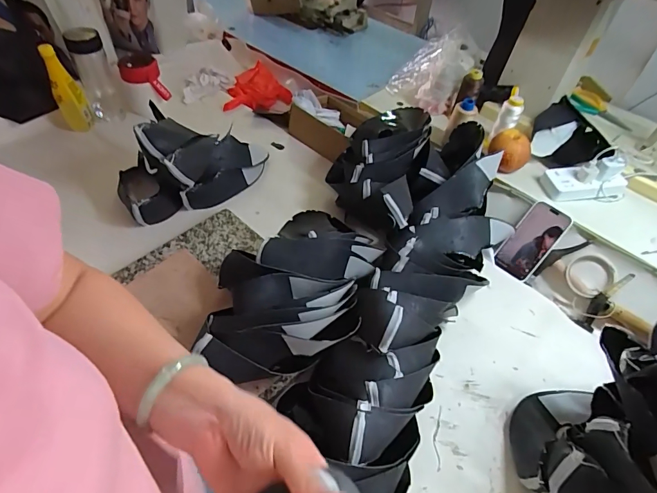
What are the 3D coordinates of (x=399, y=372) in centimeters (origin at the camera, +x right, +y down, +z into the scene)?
(10.0, 17.7, 57.0)

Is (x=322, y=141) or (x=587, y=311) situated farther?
(x=322, y=141)

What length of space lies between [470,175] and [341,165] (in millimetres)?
270

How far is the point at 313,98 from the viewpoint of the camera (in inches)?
41.74

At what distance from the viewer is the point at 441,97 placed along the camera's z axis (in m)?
1.024

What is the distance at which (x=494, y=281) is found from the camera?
0.812 m

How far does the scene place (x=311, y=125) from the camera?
103.9cm

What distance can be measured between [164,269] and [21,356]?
1.894 ft

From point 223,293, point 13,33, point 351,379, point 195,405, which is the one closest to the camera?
point 195,405

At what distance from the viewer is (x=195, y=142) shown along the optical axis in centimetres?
83.5

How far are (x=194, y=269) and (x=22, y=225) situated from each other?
1.602ft

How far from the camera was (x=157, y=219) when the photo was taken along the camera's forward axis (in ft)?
2.819

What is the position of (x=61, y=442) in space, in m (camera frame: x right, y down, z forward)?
(-0.134, 0.098, 0.203)

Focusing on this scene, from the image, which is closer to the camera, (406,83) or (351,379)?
(351,379)

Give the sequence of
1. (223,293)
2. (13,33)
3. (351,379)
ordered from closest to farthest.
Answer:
(351,379) < (223,293) < (13,33)

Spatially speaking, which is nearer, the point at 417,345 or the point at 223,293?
the point at 417,345

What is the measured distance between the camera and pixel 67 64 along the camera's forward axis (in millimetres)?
1017

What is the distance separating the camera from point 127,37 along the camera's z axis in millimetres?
1137

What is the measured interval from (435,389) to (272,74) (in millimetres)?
1044

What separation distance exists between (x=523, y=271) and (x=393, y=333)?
0.414 meters

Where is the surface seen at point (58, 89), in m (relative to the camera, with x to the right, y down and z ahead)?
(-0.636, -0.370, 0.951)

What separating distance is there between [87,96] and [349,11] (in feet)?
2.856

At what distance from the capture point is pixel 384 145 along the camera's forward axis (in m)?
0.856
